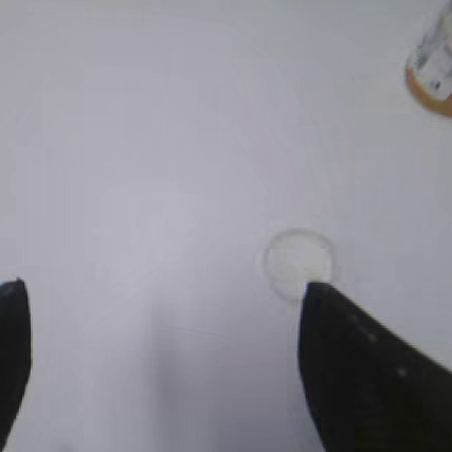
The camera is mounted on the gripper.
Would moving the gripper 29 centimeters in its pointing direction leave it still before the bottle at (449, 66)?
nope

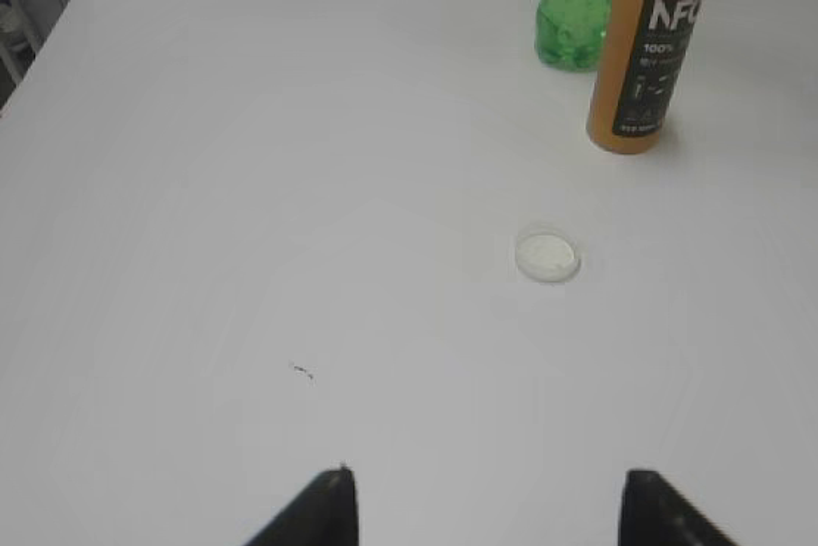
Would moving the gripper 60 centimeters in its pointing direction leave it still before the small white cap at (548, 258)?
nope

